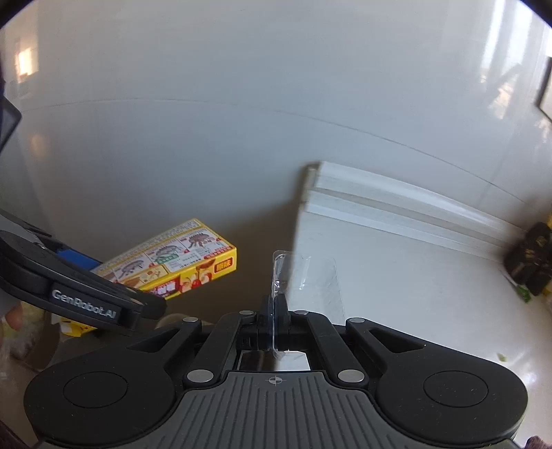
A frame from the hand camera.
Please report the distance between the lens and the spot at pixel (236, 192).
=> 35.9 cm
From the camera, how far is the spot at pixel (415, 66)?
=> 20.9 cm
Which lies at a shorter distance from the camera: the spot at pixel (331, 342) or the spot at pixel (416, 240)?
=> The spot at pixel (331, 342)
Camera distance of the spot at pixel (442, 303)?
=> 25.0 cm
I'd like to know the distance between the spot at pixel (321, 217) and the spot at pixel (416, 240).
=> 13.9 cm
How far is the spot at pixel (321, 217) from where the picture was taken?
=> 32.6 cm
How far does the spot at pixel (309, 56) lie from the point of view of this shot?
=> 22.9 cm
